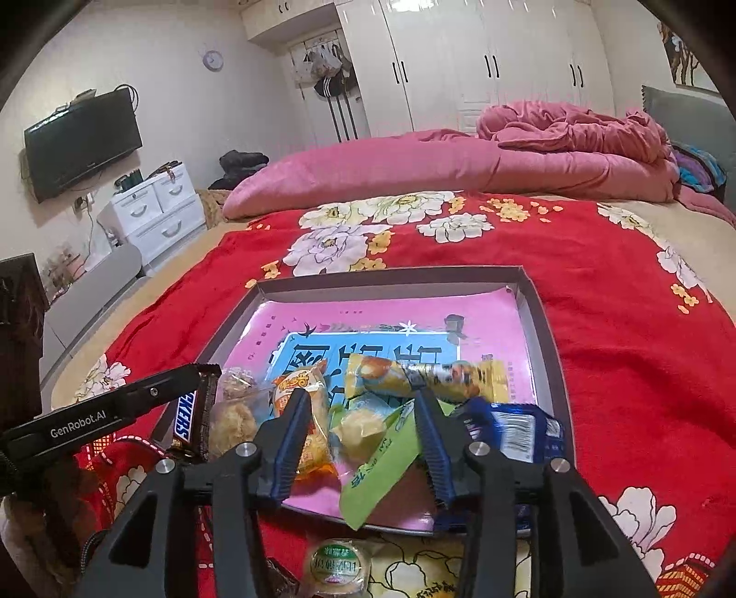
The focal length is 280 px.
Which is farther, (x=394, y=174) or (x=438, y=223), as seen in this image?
(x=394, y=174)

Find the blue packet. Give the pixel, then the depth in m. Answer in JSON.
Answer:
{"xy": [511, 430], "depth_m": 0.113}

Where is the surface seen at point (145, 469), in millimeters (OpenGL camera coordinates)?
(-199, -133, -171)

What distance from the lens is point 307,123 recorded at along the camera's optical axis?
2.740 meters

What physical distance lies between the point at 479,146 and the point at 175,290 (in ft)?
2.379

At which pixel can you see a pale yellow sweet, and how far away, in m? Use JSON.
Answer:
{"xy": [357, 426], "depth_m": 0.157}

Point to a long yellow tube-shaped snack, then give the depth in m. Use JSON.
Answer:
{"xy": [414, 375], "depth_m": 0.184}

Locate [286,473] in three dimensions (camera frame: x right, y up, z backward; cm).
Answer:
(-2.4, -4.7, -7.6)

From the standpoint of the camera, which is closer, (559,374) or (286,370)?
(559,374)

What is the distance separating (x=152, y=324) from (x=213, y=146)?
2.183 metres

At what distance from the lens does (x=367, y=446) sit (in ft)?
0.489

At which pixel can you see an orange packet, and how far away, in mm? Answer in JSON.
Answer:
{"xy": [317, 434], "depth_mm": 165}

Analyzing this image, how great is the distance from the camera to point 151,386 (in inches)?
4.90

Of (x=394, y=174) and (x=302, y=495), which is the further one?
(x=394, y=174)

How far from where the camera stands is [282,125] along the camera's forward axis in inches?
97.02

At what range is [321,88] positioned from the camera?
2.368m

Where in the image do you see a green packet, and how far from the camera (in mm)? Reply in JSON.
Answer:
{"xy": [377, 479], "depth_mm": 118}

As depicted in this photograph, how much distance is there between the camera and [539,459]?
108 millimetres

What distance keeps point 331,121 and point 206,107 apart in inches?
61.72

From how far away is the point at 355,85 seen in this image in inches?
90.16

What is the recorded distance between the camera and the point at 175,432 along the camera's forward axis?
16.3 centimetres

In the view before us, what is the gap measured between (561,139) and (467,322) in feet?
1.978
